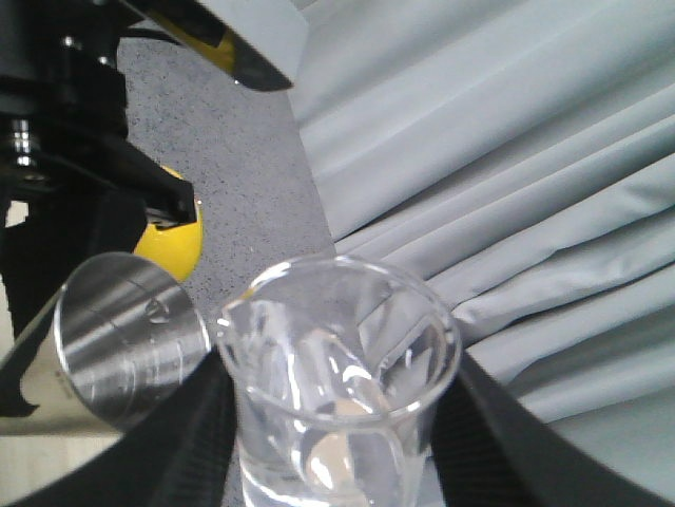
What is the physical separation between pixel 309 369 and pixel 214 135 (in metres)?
0.475

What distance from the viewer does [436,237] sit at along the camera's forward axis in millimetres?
620

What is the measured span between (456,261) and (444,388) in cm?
55.2

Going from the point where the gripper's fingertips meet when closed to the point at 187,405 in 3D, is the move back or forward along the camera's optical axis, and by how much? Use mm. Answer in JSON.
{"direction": "back", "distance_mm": 31}

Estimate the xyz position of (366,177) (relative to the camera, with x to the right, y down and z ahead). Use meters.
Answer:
(0.034, -0.087, 0.701)

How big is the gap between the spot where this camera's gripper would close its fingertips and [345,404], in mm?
11

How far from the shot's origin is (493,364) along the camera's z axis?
1.825 ft

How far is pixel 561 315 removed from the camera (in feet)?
1.768

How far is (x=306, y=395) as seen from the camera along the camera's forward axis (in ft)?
0.386

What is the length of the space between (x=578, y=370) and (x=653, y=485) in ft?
0.411

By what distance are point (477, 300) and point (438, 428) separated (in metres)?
0.514

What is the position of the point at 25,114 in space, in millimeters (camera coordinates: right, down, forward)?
(-84, -34, 139)

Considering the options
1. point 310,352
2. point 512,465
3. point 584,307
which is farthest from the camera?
point 584,307

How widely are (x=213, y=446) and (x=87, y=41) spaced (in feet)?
0.425

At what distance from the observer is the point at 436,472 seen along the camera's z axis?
7.9 cm

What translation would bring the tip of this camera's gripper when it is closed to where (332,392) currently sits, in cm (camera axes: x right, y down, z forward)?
(-0.3, 0.4, 0.6)

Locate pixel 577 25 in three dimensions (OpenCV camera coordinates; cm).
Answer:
(26.8, -24.5, 59.1)

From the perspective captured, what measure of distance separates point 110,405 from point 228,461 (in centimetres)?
7.9

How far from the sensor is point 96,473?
0.068 metres

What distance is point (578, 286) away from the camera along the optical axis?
0.529 meters

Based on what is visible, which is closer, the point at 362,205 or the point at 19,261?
the point at 19,261

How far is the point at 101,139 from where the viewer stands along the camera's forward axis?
16.0 centimetres

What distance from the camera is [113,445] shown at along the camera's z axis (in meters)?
0.075

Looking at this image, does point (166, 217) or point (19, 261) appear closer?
point (19, 261)

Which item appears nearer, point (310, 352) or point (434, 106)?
point (310, 352)

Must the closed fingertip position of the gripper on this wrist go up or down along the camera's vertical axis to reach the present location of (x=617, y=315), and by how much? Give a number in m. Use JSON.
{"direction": "down", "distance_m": 0.039}

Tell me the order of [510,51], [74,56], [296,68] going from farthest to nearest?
[510,51], [296,68], [74,56]
